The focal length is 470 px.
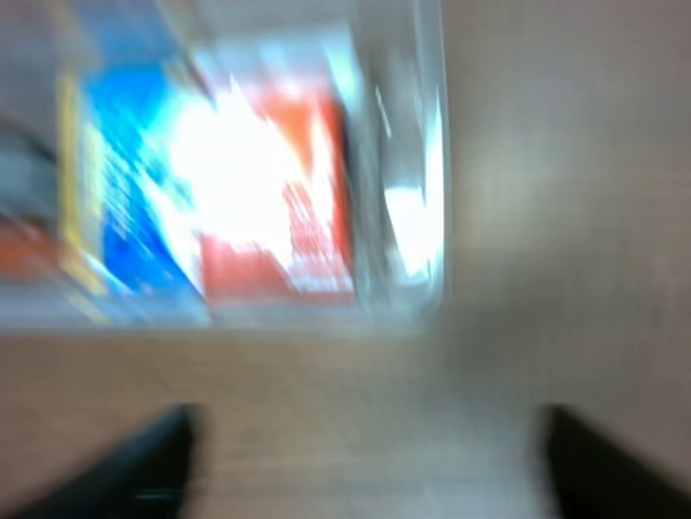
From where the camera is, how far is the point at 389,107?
26.9 cm

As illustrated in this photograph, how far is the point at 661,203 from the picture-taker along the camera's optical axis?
0.748 ft

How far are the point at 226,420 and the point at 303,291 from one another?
0.14 m

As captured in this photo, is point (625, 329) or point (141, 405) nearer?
point (625, 329)

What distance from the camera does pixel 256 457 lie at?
0.973 ft

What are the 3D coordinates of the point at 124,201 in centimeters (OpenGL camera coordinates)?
(-12.6, 3.3, -27.2)

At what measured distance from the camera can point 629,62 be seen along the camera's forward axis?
23.1 cm

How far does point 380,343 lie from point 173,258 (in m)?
0.13

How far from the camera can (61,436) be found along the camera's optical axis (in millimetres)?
343

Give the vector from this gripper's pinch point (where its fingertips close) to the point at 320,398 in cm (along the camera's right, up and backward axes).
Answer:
(-1.8, -4.9, -18.9)

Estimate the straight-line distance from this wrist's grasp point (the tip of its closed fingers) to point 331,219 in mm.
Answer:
120

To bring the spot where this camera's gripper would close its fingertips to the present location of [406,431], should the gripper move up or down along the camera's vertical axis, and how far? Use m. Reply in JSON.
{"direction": "down", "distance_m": 0.065}

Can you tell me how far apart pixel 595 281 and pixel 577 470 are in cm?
19.1

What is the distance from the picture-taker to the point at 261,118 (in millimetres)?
206

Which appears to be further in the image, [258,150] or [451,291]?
[451,291]

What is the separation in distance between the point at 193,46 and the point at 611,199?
10.61 inches

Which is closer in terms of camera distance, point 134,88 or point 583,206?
point 583,206

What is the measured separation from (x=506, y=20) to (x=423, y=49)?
0.151 feet

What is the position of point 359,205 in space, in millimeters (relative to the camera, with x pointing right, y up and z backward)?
(8, 32, -275)

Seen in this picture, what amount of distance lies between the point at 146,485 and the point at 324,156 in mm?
154

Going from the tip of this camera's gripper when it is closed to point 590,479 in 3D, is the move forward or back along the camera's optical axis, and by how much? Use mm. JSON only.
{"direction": "back", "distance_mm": 27}

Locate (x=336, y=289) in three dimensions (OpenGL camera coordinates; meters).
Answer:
(-0.004, -0.013, -0.202)

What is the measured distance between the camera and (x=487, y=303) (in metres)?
0.25

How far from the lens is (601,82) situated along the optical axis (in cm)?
23.6

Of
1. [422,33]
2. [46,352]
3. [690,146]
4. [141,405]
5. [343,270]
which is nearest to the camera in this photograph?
[343,270]

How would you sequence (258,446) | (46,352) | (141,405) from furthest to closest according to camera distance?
(46,352) > (141,405) > (258,446)

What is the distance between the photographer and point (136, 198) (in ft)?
0.88
